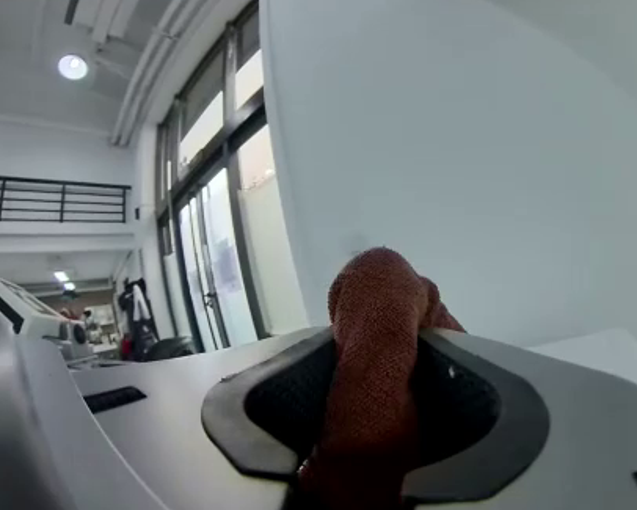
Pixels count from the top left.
Between the cloth @ (375, 353) and the point at (385, 101), the distance is 105.9 cm.
Weighing the cloth @ (375, 353) against the point at (444, 127) for camera distance, the nearer is the cloth @ (375, 353).
Straight-line distance, the point at (579, 297) to the point at (269, 149): 220.3 cm.
The camera sees the point at (385, 101) at a depth of 85.2 cm.
The camera is separated from the point at (223, 173) by 239.3 cm.
Between the point at (269, 149) and the point at (579, 297), the one more in the foreground is the point at (579, 297).
Relative to the camera, the point at (171, 245) sits at a depth of 351.4 cm.
Along the camera's viewing axis, the point at (314, 79) is 110.3 cm out.
